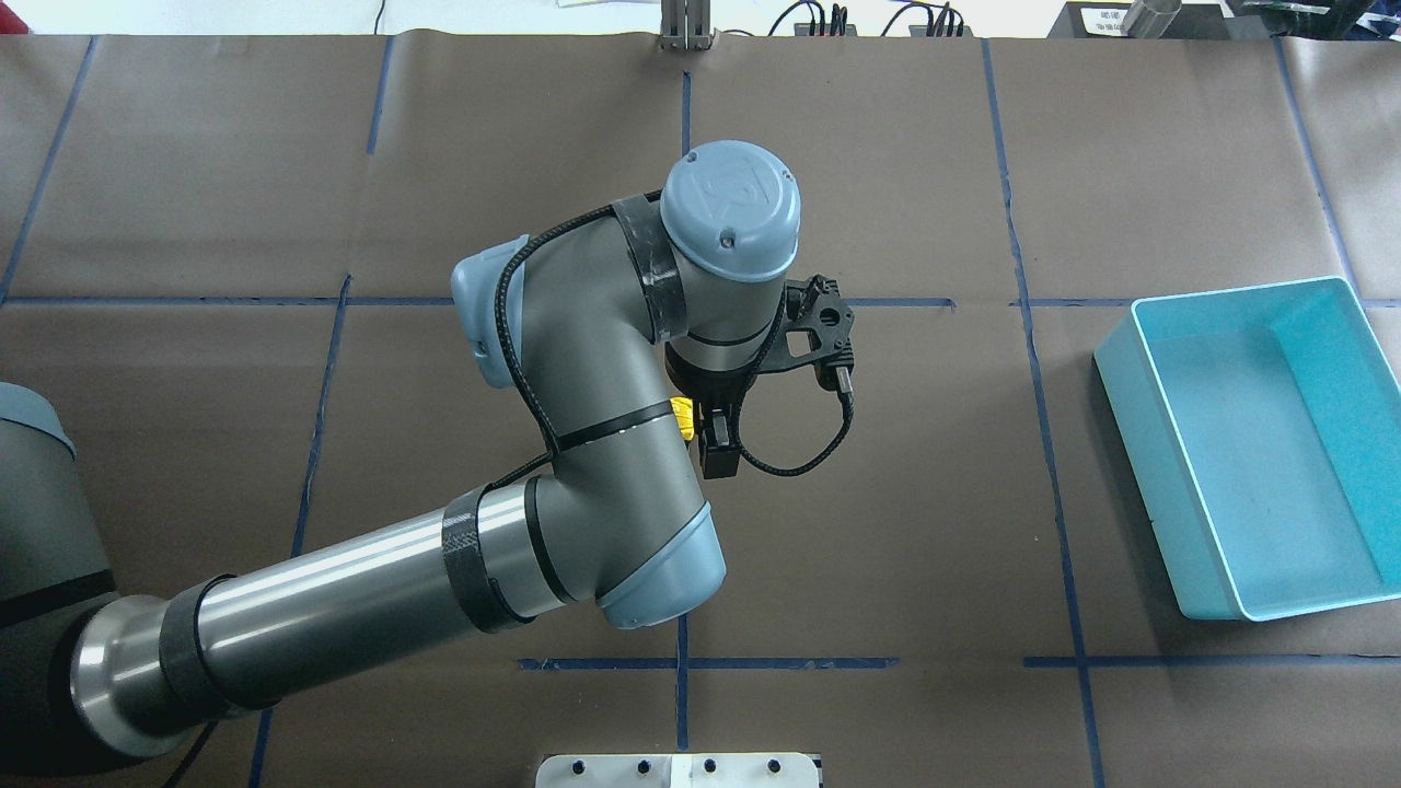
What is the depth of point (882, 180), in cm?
96.6
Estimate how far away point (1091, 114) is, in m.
0.99
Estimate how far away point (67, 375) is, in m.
0.86
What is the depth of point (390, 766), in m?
0.72
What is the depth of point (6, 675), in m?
0.41
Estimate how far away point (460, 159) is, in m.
0.97
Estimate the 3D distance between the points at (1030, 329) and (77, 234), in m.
1.14
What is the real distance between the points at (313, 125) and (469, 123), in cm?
19.8
